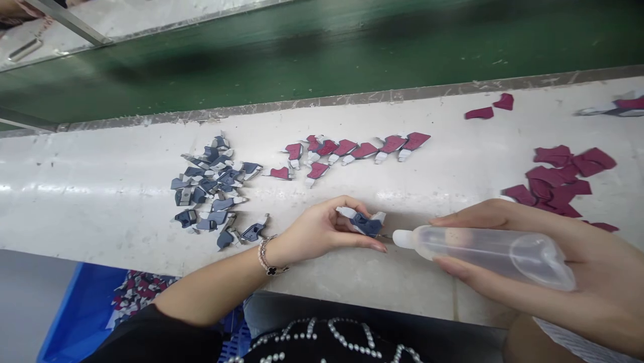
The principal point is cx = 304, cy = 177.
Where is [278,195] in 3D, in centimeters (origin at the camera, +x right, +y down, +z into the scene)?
(-4.5, 4.1, 27.3)

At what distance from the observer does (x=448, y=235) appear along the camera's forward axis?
0.120 metres

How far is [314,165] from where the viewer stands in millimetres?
251

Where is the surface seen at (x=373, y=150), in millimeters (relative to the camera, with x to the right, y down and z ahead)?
(104, -53, 239)

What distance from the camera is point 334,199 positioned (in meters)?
0.199

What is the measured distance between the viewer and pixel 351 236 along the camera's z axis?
178mm

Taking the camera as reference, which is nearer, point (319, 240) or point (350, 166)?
point (319, 240)

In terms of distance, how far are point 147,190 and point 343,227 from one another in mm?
419

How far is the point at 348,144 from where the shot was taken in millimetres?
246

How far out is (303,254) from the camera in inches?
7.12

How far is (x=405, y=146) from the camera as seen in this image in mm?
235

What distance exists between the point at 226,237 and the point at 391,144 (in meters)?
0.320

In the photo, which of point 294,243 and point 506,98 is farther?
point 506,98

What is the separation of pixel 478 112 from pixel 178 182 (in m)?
0.527

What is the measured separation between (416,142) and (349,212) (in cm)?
17.1

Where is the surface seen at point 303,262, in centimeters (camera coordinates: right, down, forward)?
(-0.2, 17.0, 23.7)

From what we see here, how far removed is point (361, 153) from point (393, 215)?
130 millimetres

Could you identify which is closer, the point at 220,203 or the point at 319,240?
the point at 319,240

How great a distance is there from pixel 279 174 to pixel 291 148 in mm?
62

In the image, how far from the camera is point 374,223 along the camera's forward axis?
7.38 inches

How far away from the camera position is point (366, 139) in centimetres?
26.0
